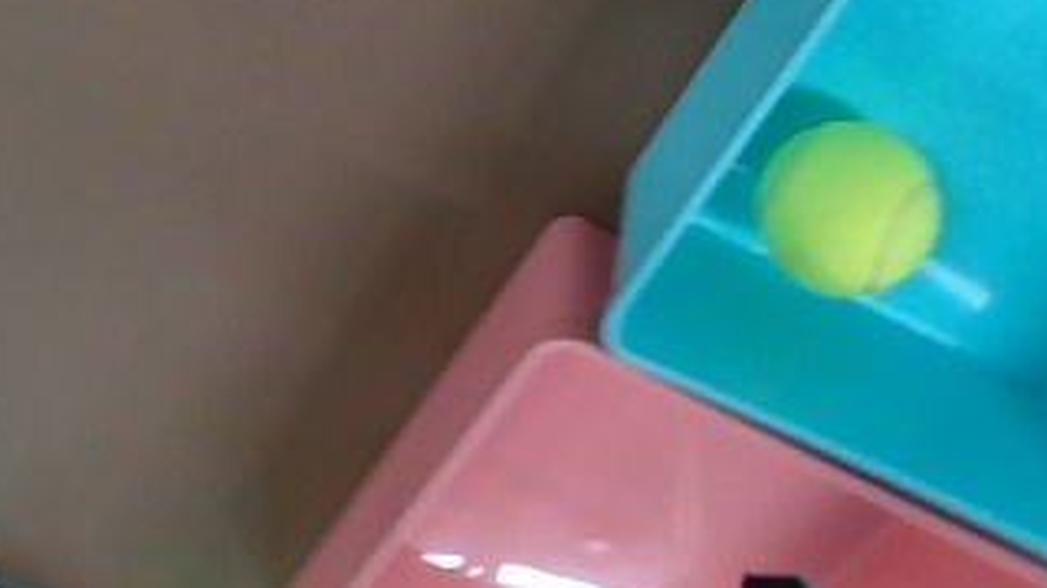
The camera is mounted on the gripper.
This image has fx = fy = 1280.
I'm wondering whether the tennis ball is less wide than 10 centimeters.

Yes

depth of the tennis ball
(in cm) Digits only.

44.5

